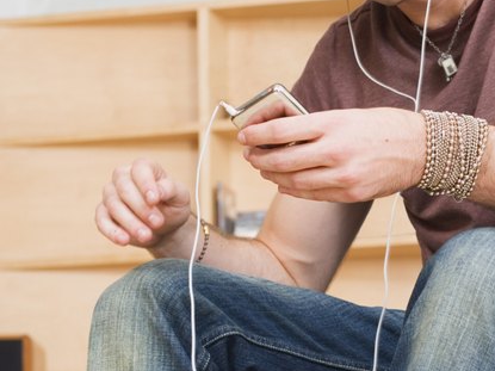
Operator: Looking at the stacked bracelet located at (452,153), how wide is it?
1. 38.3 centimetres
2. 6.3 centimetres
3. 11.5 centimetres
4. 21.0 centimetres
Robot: 2. 6.3 centimetres
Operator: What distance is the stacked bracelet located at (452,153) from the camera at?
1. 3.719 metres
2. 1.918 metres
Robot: 2. 1.918 metres
